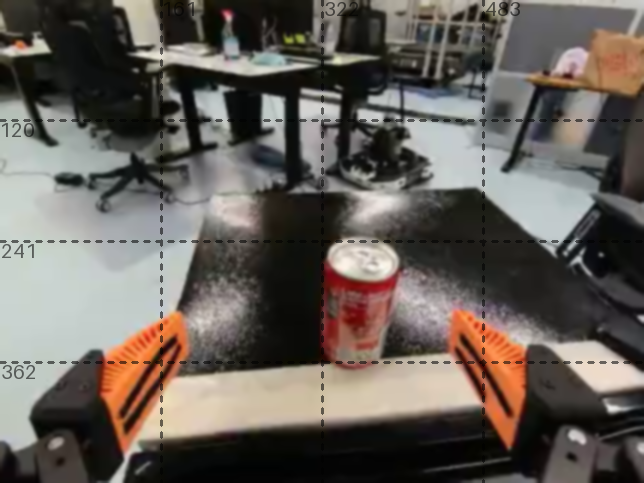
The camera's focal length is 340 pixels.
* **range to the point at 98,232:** 1.8 m.
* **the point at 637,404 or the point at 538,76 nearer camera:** The point at 637,404.
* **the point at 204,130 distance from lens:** 3.4 m.
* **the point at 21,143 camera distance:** 3.0 m.
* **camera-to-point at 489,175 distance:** 2.8 m.
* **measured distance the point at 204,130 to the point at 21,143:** 1.6 m.
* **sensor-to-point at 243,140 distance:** 3.2 m.
